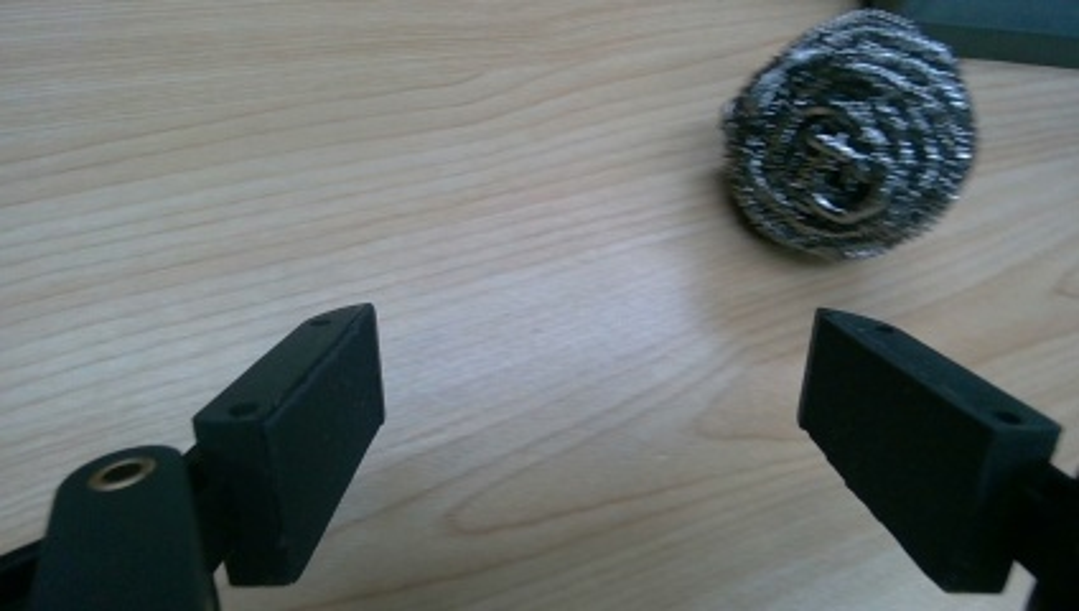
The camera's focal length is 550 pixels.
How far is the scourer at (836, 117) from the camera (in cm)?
13.9
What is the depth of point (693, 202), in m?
0.167
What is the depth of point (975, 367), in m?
0.149
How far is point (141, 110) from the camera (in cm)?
15.6
